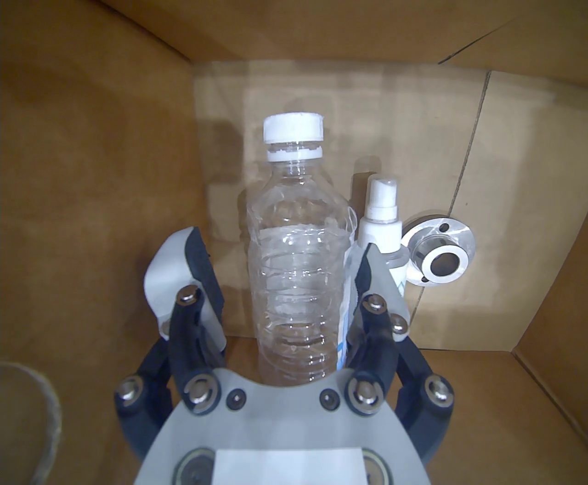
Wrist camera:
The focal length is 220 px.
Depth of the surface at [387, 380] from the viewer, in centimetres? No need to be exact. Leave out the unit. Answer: 7
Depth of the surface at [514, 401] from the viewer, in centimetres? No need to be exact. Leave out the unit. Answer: 17
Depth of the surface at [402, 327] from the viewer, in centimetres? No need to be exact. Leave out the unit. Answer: 8
